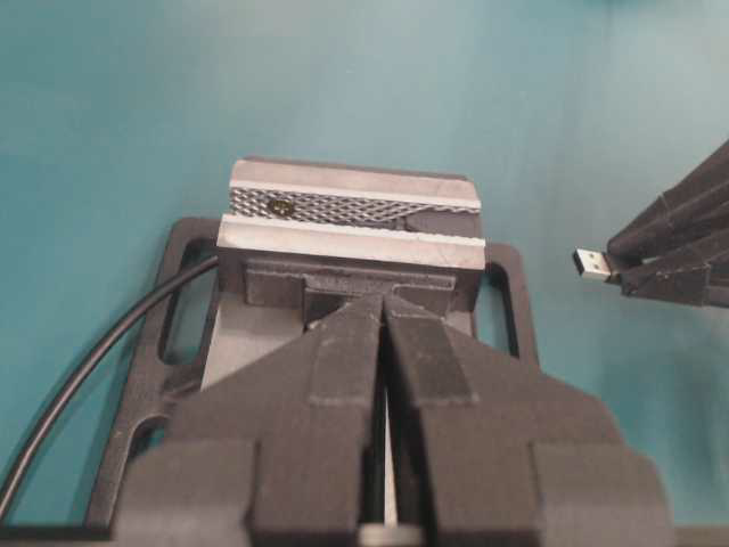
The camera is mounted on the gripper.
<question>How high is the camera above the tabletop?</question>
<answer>The camera is at 25.4 cm.</answer>
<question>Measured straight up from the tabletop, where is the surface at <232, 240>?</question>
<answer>It's 5.5 cm up.</answer>
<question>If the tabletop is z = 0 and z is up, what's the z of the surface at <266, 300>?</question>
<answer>Its height is 3.4 cm.</answer>
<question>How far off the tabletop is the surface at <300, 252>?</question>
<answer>Its height is 5.5 cm.</answer>
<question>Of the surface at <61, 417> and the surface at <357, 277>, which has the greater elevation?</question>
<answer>It's the surface at <357, 277>.</answer>
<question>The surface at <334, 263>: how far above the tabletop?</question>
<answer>It's 5.2 cm up.</answer>
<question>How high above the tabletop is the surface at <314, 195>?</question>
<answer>It's 5.4 cm up.</answer>
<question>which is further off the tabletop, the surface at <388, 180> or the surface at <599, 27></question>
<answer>It's the surface at <388, 180>.</answer>
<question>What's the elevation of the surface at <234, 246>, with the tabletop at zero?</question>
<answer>Its height is 5.5 cm.</answer>
